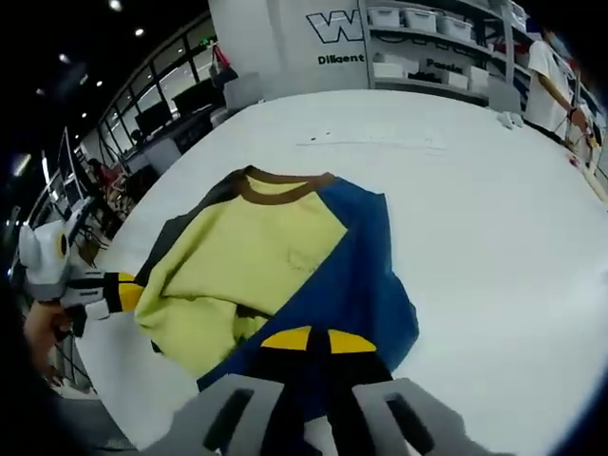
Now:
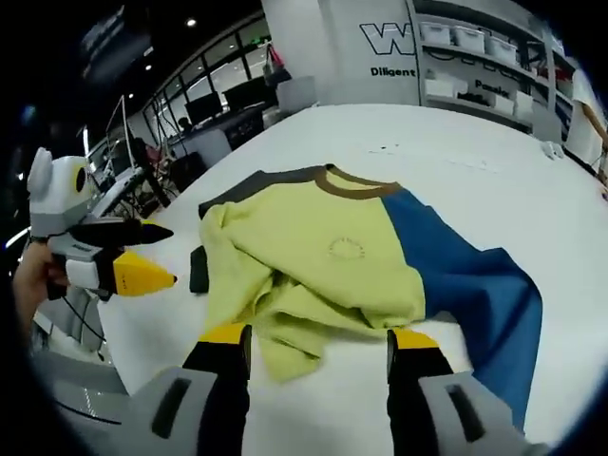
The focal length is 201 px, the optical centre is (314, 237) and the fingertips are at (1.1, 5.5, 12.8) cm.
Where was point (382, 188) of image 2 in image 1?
[309, 183]
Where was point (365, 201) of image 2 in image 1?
[297, 203]
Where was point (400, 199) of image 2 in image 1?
[337, 191]
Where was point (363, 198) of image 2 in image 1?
[294, 199]
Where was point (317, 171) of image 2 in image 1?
[239, 180]
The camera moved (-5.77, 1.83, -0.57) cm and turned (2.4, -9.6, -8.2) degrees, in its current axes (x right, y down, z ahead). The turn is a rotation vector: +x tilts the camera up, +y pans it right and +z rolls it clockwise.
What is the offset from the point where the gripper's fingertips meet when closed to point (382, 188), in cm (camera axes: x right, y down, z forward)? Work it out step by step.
Match in image 1: (309, 183)
Lens distortion: too large to triangulate
Depth ≈ 26.5 cm
Right of the camera ≈ 9.5 cm
Down from the camera ≈ -6.9 cm
Offset = (right, down, depth) - fingertips = (9.5, -6.9, 26.5) - (1.1, 5.5, 12.8) = (8.4, -12.4, 13.7) cm
Between the fingers? no
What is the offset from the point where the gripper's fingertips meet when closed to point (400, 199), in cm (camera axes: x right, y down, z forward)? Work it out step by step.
Match in image 1: (337, 191)
Lens distortion: too large to triangulate
Depth ≈ 24.2 cm
Right of the camera ≈ 11.2 cm
Down from the camera ≈ -4.9 cm
Offset = (right, down, depth) - fingertips = (11.2, -4.9, 24.2) - (1.1, 5.5, 12.8) = (10.1, -10.4, 11.4) cm
Between the fingers? no
